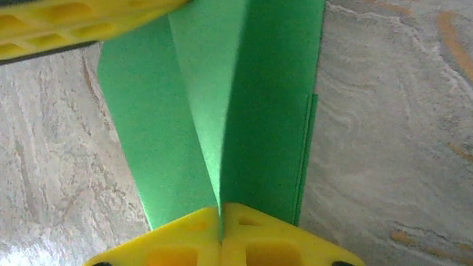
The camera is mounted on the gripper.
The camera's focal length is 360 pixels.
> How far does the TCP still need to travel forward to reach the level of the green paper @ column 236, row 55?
2.2 centimeters along the approach axis.
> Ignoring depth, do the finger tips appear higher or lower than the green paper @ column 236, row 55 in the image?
The finger tips are lower in the image.
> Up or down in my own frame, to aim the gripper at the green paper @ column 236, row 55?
Shift up.
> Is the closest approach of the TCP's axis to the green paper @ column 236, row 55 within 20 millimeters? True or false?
false
